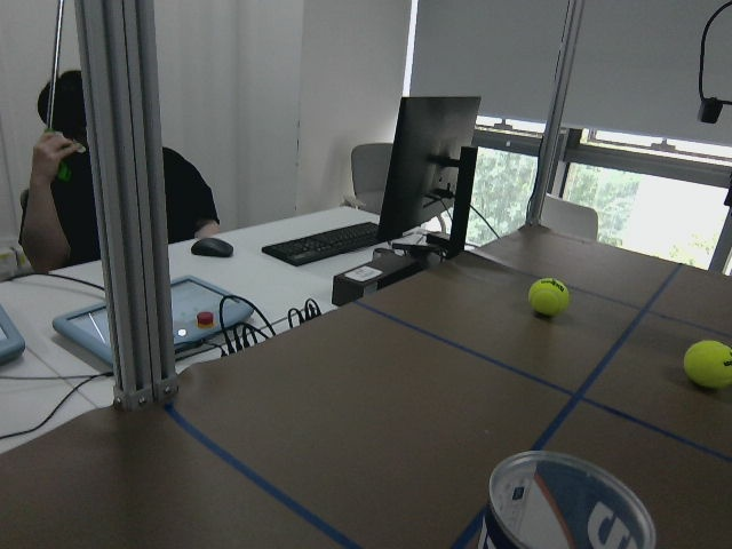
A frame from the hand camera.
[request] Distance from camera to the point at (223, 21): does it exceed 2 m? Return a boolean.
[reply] True
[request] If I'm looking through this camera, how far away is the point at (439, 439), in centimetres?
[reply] 61.4 cm.
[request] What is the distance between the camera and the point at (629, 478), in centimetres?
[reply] 58.0 cm.
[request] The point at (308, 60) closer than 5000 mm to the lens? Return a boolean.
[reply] True
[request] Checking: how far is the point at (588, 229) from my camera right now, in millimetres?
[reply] 2135 mm.
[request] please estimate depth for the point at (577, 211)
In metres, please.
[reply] 2.153 m.
